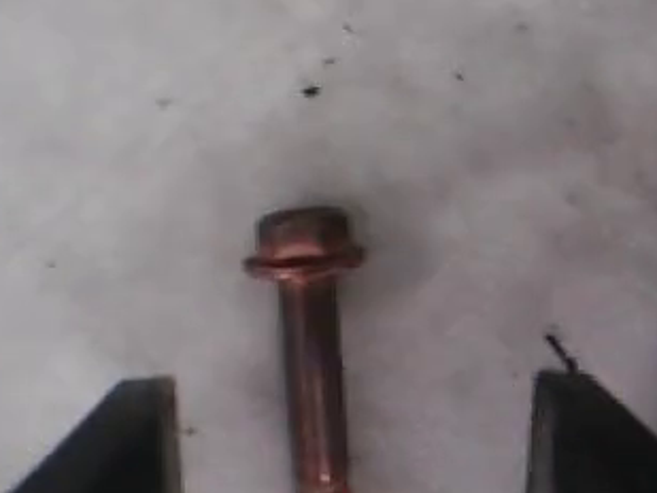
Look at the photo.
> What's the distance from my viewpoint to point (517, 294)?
The depth is 19.6 centimetres.
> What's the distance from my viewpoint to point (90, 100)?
The depth is 18.0 centimetres.
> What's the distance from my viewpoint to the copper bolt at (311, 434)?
The depth is 18.1 centimetres.
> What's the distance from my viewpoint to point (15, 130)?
The depth is 17.9 centimetres.
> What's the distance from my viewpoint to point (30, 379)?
The depth is 18.2 centimetres.
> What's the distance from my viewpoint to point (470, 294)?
The depth is 19.5 centimetres.
